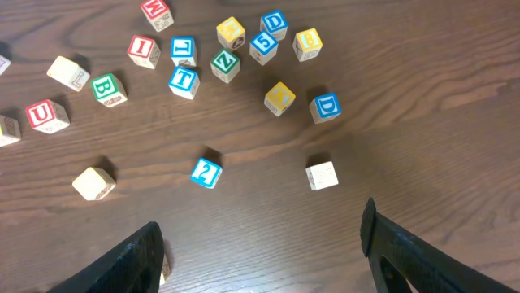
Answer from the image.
Tell me how much farther the gripper must advance to line up with the yellow block at x=309, y=40. (in cm) Round it. Digits only.

33

How long is a straight line from the fingertips to the pale-sided cube at x=47, y=117? (in cm) Round it. Digits only.

36

Of the yellow-faced cube at x=280, y=97 and the yellow cube at x=230, y=29, which do my fingertips lie closer to?

yellow-faced cube

To get my fingers lined up with the yellow block at x=309, y=40, which way and how far do I move sideways? (in cm) Round it. Digits only. Count right as positive.

7

In the gripper's frame of reference, is the yellow block at x=309, y=40 up or down from the jaws' axis, and how much? (in cm) Round it. Digits only. Count down as positive.

-5

